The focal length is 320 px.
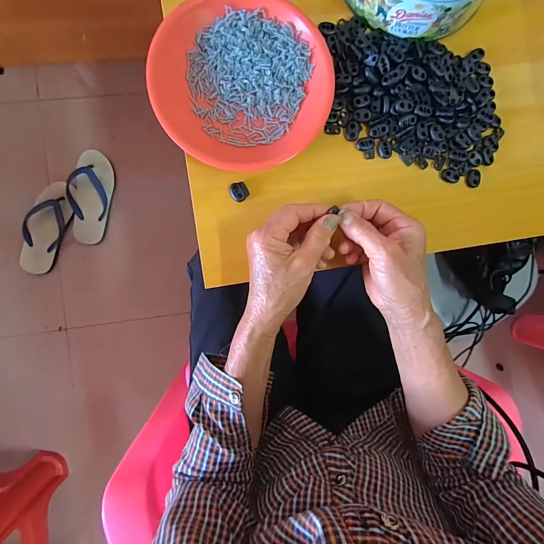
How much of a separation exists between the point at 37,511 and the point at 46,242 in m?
0.605

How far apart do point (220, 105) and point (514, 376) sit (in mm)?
1057

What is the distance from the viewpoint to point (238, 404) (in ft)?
1.049

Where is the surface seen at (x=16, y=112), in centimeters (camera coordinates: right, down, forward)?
(-64.4, -40.2, 79.5)

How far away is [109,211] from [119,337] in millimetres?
328

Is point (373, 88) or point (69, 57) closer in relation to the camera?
point (373, 88)

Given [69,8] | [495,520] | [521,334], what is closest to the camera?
[495,520]

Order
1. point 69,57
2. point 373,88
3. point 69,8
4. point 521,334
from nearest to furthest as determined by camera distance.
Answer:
1. point 373,88
2. point 69,8
3. point 69,57
4. point 521,334

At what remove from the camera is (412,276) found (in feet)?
0.951

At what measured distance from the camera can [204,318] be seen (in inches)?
17.05

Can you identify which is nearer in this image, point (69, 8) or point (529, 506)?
point (529, 506)

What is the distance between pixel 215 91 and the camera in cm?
35.3

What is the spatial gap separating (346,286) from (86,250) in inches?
27.29

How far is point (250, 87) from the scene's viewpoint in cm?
35.2

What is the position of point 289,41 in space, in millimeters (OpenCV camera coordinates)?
(20, -257, 346)

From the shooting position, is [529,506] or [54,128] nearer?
[529,506]

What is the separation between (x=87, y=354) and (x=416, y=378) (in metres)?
0.795

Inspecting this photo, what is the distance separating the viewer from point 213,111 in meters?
0.355

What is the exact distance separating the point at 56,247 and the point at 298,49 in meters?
0.748

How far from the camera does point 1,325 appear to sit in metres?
0.795

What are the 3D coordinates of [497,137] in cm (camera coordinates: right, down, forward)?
(27.5, -16.5, 38.0)

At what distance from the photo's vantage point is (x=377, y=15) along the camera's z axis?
0.351 m

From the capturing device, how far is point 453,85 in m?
0.364
